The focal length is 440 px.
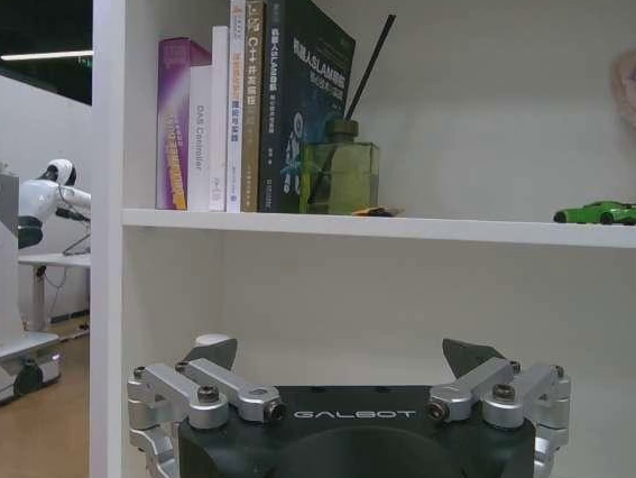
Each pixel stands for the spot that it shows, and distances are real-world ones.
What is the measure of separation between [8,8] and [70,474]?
6.035 meters

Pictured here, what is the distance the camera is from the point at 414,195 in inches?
24.90

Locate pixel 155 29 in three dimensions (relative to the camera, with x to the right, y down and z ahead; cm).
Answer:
(-19.4, -24.9, 52.4)

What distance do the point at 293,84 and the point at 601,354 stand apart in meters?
0.526

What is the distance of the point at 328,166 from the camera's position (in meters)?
0.543

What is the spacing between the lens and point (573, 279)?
0.584 meters

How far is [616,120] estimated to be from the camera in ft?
1.855

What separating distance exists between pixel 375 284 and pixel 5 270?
2507 mm

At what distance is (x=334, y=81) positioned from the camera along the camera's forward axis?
1.997 ft

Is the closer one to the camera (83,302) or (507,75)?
(507,75)

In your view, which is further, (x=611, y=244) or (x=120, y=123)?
(x=120, y=123)

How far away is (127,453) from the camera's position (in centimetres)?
50.5

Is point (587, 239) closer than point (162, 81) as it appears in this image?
Yes

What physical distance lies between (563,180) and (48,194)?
292.1cm

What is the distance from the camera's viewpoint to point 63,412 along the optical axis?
91.60 inches

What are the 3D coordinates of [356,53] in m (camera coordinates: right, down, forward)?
(0.055, -0.271, 0.647)

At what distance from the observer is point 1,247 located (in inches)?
92.95

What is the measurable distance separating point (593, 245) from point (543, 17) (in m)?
0.377

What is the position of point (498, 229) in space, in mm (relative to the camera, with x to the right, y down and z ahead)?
(156, -8, 381)

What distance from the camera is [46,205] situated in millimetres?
2696

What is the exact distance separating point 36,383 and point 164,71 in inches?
106.92

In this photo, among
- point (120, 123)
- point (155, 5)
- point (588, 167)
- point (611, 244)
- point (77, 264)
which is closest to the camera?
point (611, 244)

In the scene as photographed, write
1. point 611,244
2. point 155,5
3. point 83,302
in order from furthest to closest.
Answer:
point 83,302, point 155,5, point 611,244
